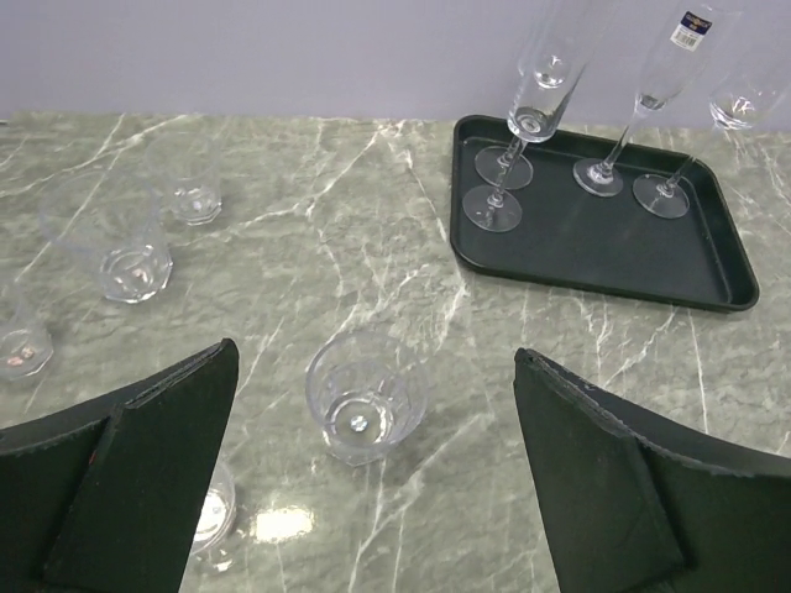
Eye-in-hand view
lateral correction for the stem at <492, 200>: right
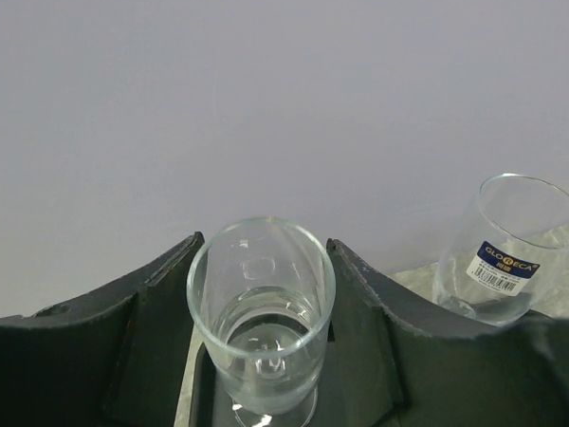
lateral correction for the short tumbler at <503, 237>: right
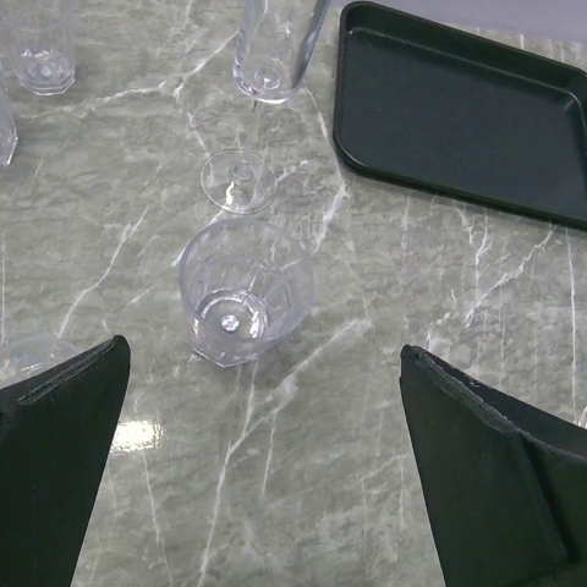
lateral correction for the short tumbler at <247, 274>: left
